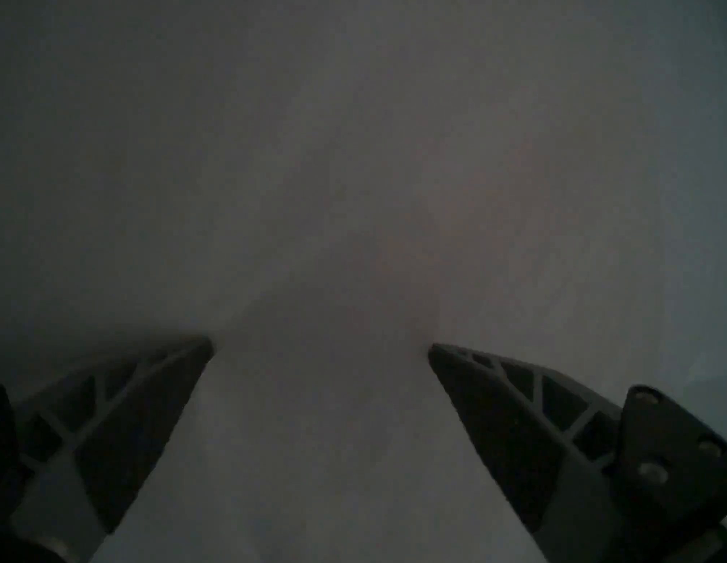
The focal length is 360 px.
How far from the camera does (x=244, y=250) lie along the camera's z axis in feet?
0.372

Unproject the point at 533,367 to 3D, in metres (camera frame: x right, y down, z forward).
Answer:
(0.042, 0.021, 0.088)

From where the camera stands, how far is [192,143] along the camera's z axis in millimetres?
102

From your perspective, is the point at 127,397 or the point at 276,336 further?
the point at 276,336

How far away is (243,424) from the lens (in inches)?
4.84

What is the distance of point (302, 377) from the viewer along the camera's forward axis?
127mm

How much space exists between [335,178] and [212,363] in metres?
0.078

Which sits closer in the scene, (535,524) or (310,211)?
(535,524)

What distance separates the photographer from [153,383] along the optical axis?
80 millimetres

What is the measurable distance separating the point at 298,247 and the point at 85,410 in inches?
3.01

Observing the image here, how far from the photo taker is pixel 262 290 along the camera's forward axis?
0.119 m

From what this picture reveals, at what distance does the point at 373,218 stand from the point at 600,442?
91 mm

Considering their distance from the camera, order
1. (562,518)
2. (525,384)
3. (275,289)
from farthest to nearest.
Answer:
(275,289), (525,384), (562,518)

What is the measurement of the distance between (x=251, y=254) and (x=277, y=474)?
8.3 centimetres

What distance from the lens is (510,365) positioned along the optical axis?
0.092m

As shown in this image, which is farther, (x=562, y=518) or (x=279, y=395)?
(x=279, y=395)

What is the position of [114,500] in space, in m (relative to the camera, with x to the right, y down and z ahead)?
(-0.051, 0.048, 0.064)

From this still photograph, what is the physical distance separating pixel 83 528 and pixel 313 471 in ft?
0.292

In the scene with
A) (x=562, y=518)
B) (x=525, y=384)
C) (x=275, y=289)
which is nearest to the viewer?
(x=562, y=518)

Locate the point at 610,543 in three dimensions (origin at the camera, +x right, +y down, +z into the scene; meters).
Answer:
(0.042, 0.045, 0.051)

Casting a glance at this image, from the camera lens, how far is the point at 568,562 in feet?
0.196

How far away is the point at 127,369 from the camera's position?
0.080m

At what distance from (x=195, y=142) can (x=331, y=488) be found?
0.136 metres
